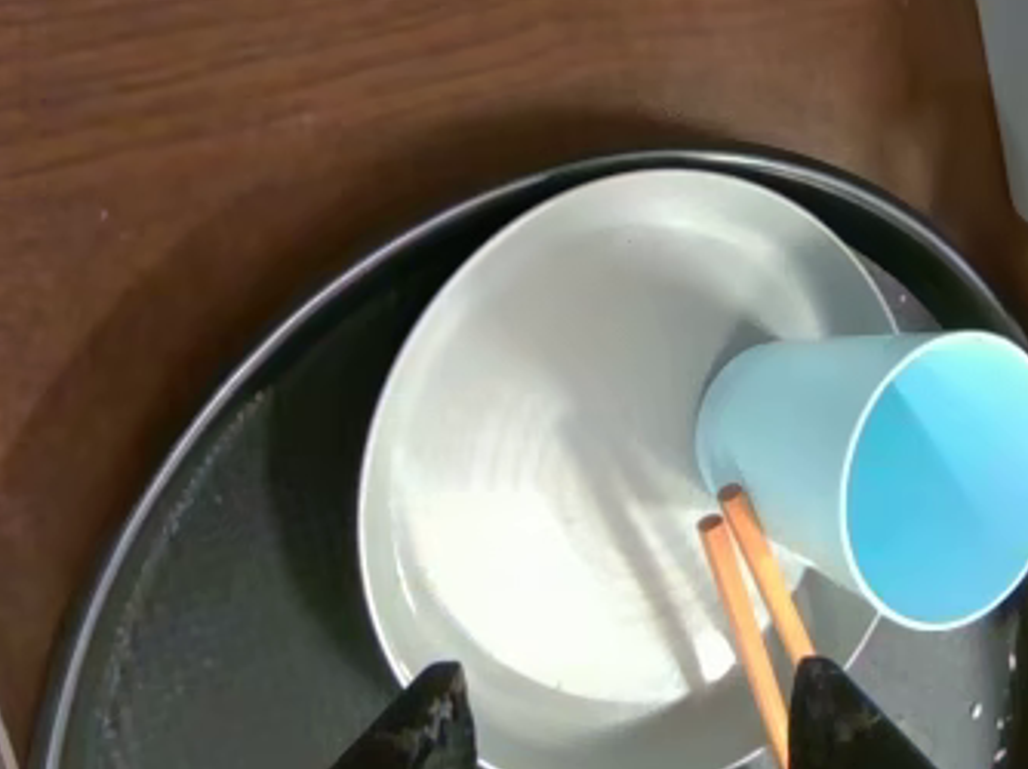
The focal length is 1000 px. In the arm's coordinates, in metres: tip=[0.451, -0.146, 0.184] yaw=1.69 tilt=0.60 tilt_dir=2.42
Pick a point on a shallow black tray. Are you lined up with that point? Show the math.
Shallow black tray: at (216, 669)
Spot straight below the gripper: (308, 438)
Error right in the image ≈ -0.024 m
Error up in the image ≈ -0.059 m
Image right, in the arm's axes = (cos(yaw), sin(yaw)) = (cos(1.69), sin(1.69)) = (-0.119, 0.993)
Image up, in the arm's axes = (-sin(yaw), cos(yaw)) = (-0.993, -0.119)
Move = error right × image right + error up × image up = -0.024 × (-0.119, 0.993) + (-0.059) × (-0.993, -0.119) = (0.061, -0.017) m
Target = tip + move = (0.451, -0.146) + (0.061, -0.017) = (0.512, -0.163) m
Distance to move = √(0.061² + (-0.017)²) = 0.063 m
Lined up (within 0.02 m)? 0.063 ≥ 0.02, so no
